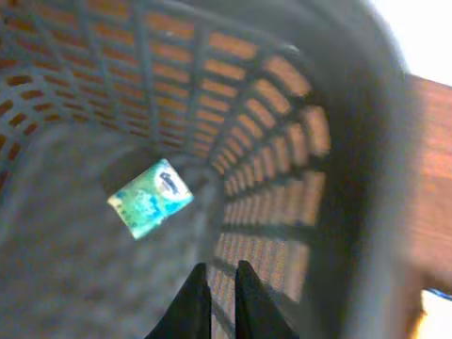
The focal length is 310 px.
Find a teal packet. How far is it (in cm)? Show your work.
Pixel: (151, 199)
Edges: (122, 219), (180, 177)
Apparent size = sqrt((180 - 122)**2 + (219 - 177)**2) = 72 px
True size ~ 7.1 cm
Depth = focal length * true size / apparent size = 310 * 7.1 / 72 = 30.6 cm
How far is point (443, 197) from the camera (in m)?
0.44
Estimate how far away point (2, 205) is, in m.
0.31
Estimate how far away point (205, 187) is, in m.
0.34
